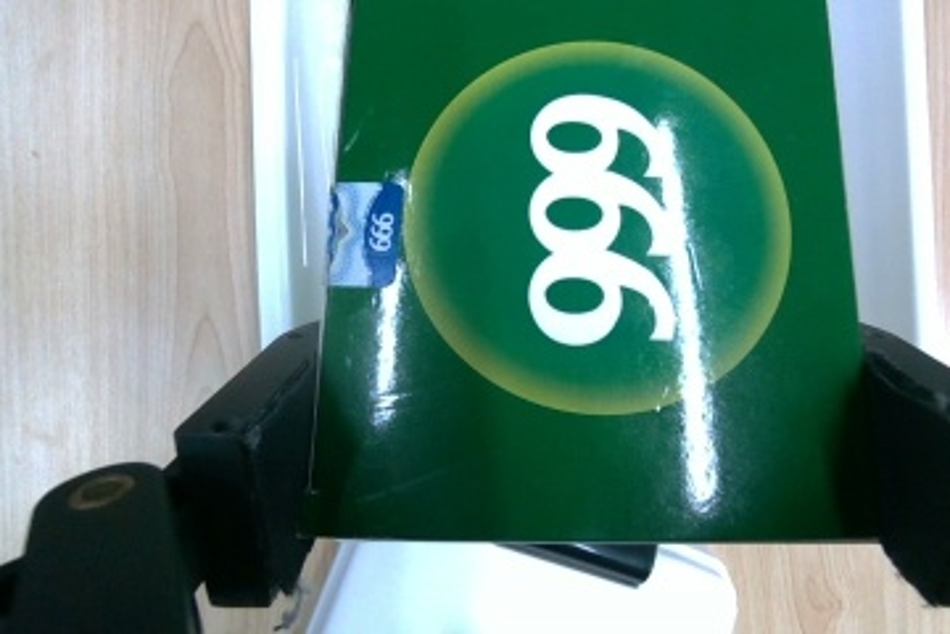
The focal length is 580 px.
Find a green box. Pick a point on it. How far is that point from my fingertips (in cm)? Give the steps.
Where the fingertips would meet: pixel (577, 350), depth ~ 11.2 cm
Green box: pixel (592, 355), depth ~ 8.1 cm
Forward = object depth - fingertip depth = 8.1 - 11.2 = -3.1 cm
Right of the fingertips ~ 0.0 cm
Down from the fingertips ~ -0.1 cm
Straight-line distance = sqrt(forward**2 + right**2 + down**2) = sqrt((-3.1)**2 + 0.0**2 + (-0.1)**2) = 3.1 cm
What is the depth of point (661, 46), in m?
0.087
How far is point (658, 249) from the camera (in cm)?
8.3
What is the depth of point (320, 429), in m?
0.080
